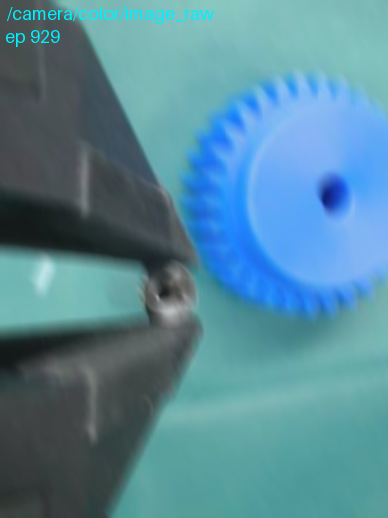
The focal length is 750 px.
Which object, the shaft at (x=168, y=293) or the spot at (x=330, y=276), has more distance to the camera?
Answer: The spot at (x=330, y=276).
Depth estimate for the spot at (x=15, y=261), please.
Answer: 0.259m.
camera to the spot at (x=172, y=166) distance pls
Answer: 0.273m.
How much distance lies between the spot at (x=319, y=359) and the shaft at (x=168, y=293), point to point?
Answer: 0.148m.
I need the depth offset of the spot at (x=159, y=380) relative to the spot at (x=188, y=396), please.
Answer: -0.157m.
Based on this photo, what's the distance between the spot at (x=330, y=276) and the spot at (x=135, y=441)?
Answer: 0.155m.
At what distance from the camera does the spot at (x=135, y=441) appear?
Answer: 0.107m.
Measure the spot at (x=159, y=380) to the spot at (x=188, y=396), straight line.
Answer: 0.160m.
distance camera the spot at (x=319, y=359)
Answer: 0.295m.
